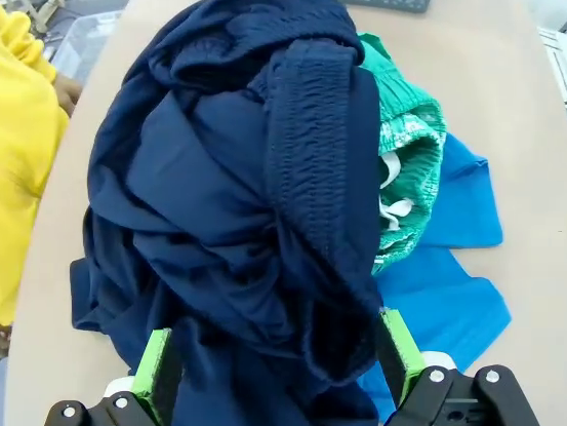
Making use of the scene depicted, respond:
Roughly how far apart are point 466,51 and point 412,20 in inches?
3.06

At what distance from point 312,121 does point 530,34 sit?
0.458m

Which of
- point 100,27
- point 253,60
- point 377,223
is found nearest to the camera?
point 377,223

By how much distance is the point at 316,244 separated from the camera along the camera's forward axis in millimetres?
163

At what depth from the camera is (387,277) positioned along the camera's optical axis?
296 mm

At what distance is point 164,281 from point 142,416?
0.400ft

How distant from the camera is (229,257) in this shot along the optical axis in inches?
7.04

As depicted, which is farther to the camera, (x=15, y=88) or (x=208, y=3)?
(x=15, y=88)

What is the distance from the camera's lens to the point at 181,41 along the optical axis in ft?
0.736

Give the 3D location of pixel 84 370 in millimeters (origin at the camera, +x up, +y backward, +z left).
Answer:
(-142, -283, 181)

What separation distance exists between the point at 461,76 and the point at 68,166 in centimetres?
44.9

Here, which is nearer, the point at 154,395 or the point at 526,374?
the point at 154,395

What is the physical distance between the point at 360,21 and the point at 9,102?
0.456m

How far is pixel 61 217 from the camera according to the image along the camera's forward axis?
1.096ft

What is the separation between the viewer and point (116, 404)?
0.087 meters

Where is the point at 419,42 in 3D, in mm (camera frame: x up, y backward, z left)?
(202, -388, -161)

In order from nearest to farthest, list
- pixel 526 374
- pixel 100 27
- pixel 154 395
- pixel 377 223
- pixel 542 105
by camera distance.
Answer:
pixel 154 395
pixel 377 223
pixel 526 374
pixel 542 105
pixel 100 27

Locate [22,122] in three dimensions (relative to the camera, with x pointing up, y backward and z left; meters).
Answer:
(0.120, -0.394, 0.345)

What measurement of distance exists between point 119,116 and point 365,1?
342 millimetres

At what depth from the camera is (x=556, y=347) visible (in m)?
0.268

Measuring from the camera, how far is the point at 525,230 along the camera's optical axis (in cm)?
30.8

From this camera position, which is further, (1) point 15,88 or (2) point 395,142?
(1) point 15,88

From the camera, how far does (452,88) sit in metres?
0.365
